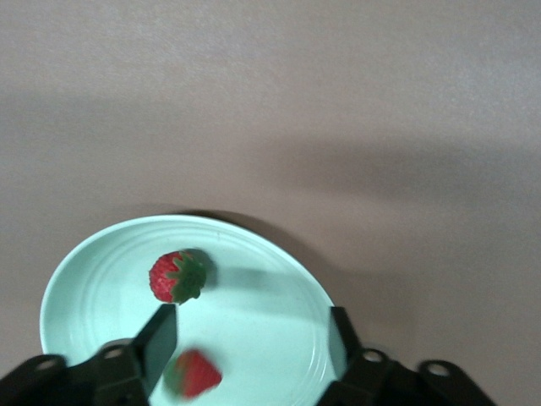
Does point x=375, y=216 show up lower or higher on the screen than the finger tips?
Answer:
Higher.
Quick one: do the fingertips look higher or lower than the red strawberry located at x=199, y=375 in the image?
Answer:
Higher.
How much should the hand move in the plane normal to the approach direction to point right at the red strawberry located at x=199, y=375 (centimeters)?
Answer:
4.1 cm left and 6.1 cm down.
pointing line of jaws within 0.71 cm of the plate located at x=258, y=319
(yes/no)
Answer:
No.
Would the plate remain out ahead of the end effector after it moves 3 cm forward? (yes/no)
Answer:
Yes.
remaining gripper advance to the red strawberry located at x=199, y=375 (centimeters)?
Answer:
5.8 cm.
